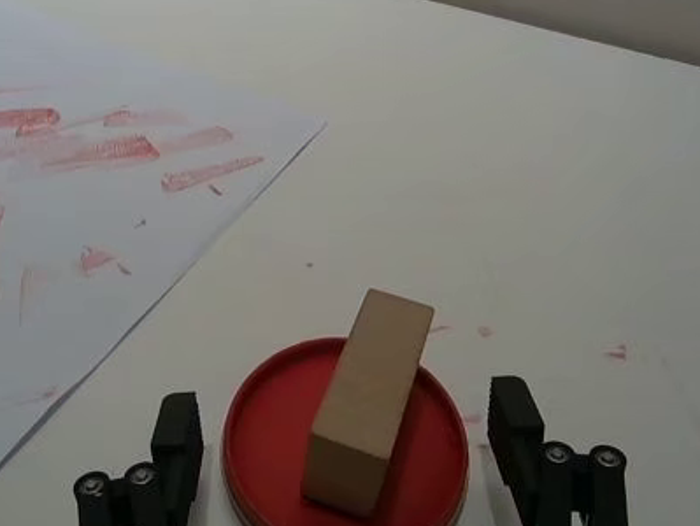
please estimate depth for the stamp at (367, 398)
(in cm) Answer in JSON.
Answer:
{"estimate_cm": 15.1}
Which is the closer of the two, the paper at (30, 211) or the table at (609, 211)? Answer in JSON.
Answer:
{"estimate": "paper"}
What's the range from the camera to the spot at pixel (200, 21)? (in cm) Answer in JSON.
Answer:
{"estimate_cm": 34.5}
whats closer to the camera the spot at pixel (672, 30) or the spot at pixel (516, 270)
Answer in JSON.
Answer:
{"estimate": "spot at pixel (516, 270)"}
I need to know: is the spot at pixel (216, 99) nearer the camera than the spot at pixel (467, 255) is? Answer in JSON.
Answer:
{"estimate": false}
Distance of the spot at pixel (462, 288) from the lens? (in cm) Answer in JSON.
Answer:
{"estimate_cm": 23.6}
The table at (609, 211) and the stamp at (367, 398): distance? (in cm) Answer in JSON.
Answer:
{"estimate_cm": 16.7}
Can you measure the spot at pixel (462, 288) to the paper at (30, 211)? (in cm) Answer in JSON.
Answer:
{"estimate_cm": 15.2}
